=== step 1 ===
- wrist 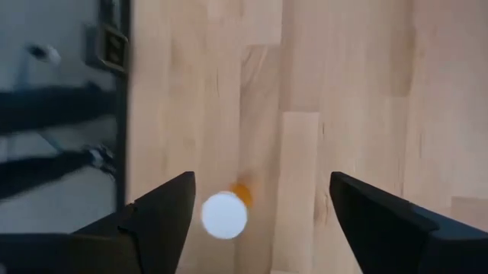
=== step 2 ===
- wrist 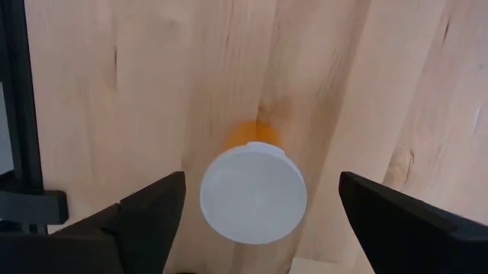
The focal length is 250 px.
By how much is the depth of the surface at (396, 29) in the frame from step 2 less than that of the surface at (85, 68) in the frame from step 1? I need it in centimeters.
19.9 centimeters

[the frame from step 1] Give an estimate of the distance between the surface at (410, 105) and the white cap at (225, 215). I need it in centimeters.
Around 22.6 centimeters

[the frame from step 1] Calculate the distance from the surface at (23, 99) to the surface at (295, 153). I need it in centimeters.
Around 40.1 centimeters

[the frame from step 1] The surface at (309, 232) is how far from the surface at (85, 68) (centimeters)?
Around 36.2 centimeters

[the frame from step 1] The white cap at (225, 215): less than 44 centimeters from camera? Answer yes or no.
Yes

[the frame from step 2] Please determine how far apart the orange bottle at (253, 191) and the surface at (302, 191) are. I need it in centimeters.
Around 2.0 centimeters

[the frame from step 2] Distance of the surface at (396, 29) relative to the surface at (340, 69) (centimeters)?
Around 3.6 centimeters

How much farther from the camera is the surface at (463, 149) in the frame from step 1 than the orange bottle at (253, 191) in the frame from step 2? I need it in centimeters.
15.4 centimeters

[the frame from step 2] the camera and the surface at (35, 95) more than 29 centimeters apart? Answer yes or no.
No

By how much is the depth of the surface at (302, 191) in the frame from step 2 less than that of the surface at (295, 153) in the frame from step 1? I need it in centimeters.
18.9 centimeters

